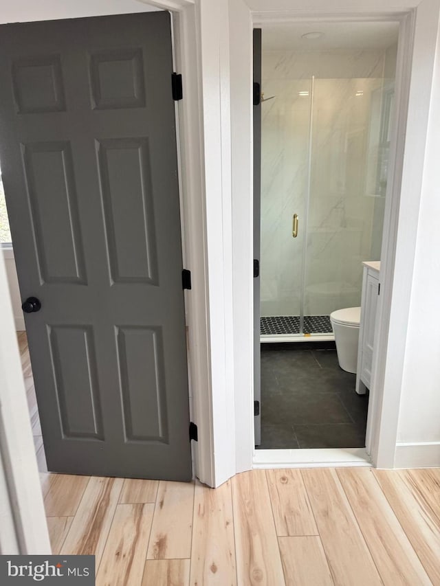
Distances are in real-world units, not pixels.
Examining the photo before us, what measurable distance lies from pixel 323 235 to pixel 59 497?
311 centimetres

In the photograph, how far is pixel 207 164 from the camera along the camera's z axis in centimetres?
168

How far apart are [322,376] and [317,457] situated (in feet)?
3.35

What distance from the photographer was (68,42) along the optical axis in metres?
1.65

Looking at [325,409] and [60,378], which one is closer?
[60,378]

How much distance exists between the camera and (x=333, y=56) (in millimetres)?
3609

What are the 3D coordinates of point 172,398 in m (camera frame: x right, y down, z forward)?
(-0.23, 0.51, 2.05)

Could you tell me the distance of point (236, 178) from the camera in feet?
6.01

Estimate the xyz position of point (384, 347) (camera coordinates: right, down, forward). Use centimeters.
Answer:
(82, 27, 208)

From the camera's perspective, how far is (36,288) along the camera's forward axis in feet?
6.42

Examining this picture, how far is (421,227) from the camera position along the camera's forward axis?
192 cm

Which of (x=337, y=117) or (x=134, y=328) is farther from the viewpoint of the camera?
(x=337, y=117)

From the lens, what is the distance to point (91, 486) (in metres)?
2.15

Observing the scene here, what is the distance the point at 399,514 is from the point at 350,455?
417mm

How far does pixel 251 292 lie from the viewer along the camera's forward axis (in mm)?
1994

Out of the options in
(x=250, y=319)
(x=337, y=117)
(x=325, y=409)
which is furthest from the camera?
(x=337, y=117)

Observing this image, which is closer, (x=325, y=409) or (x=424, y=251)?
(x=424, y=251)

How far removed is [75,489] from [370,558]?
141cm

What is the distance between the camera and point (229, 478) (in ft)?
7.15

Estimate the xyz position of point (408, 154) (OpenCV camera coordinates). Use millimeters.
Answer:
(813, -600, 1819)

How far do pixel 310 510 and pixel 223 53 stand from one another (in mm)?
2021

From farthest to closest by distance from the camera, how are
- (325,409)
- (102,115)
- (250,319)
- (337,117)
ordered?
(337,117) > (325,409) > (250,319) > (102,115)

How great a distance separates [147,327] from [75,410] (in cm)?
60
